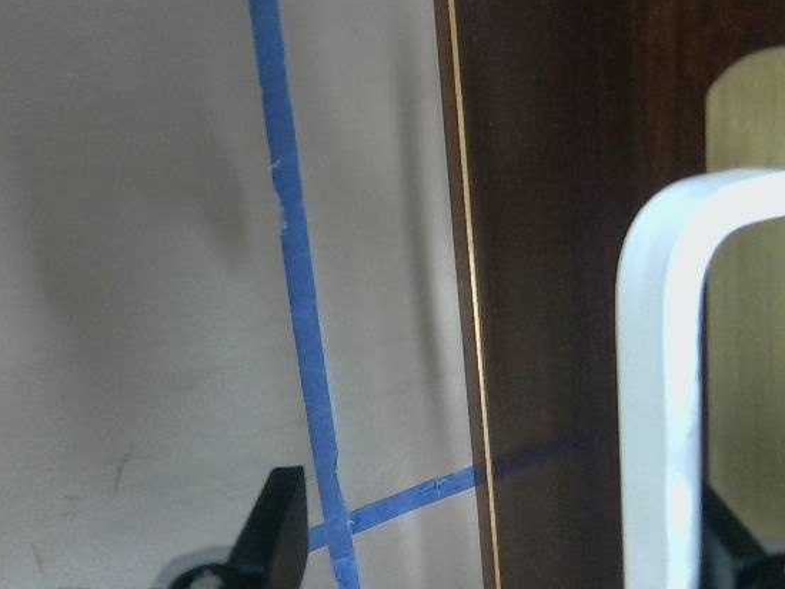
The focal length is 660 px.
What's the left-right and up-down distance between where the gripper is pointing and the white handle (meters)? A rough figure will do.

Right: 0.03 m and up: 0.04 m.

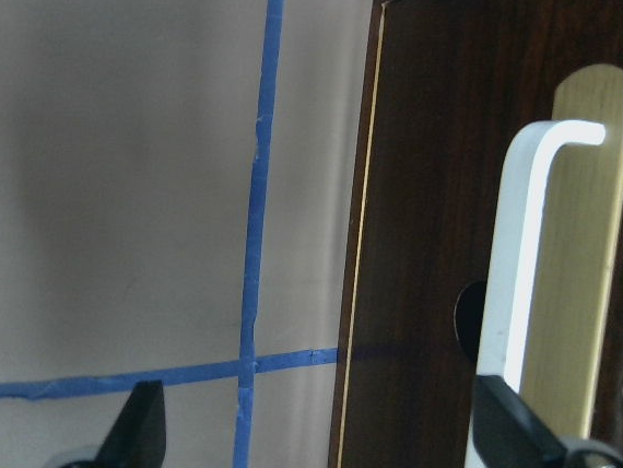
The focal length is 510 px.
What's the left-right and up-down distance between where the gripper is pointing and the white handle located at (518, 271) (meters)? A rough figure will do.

Right: 0.07 m and up: 0.04 m.

